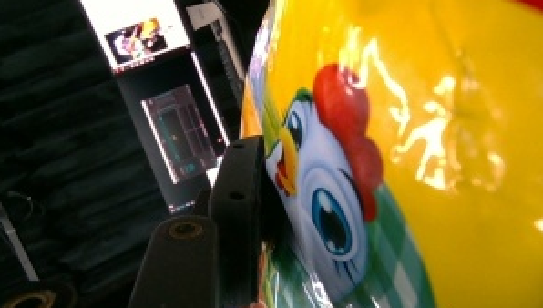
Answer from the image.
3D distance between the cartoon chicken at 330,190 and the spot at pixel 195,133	175 centimetres
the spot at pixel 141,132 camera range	181 centimetres
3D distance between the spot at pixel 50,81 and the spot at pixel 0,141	43 centimetres
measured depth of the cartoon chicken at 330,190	7 centimetres
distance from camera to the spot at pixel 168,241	8 centimetres
